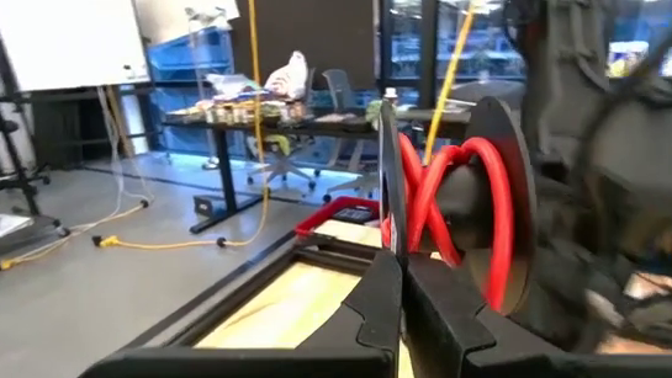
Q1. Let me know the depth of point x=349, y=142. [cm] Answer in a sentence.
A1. The depth of point x=349, y=142 is 312.7cm.

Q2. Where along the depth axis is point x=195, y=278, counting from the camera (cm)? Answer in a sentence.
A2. The estimated depth of point x=195, y=278 from the camera is 233.1cm.

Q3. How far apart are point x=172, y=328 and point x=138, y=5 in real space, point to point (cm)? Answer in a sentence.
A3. Going straight from point x=172, y=328 to point x=138, y=5 covers 409.5cm.

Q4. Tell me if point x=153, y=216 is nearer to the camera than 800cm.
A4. yep

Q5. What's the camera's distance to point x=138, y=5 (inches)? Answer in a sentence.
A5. Point x=138, y=5 is at a depth of 181.9in.

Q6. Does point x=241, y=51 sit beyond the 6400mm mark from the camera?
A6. nope

